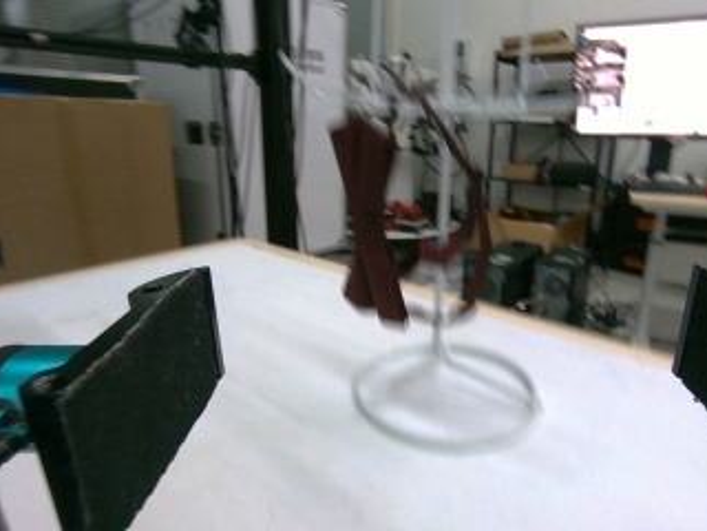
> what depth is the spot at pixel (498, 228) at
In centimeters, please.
281 centimeters.
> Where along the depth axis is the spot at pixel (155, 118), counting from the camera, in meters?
2.00 meters.
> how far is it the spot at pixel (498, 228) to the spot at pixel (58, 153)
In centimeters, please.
217 centimeters.
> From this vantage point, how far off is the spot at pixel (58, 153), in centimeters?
179 centimeters.
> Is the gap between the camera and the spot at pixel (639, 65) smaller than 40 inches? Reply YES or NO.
NO.
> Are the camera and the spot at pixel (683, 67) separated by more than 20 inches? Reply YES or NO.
YES.
